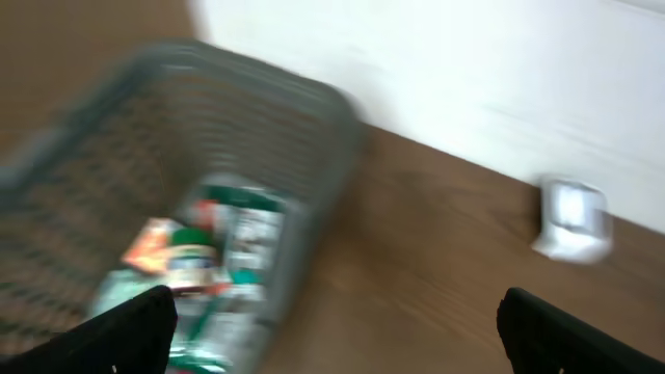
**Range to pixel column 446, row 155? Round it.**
0.72m

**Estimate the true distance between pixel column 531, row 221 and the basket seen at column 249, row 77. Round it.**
0.57m

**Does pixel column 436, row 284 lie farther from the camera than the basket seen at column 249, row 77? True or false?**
True

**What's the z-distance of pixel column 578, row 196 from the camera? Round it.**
0.58m

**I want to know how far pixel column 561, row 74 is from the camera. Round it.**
0.50m

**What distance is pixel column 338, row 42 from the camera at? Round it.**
0.61m

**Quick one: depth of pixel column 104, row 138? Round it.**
0.40m

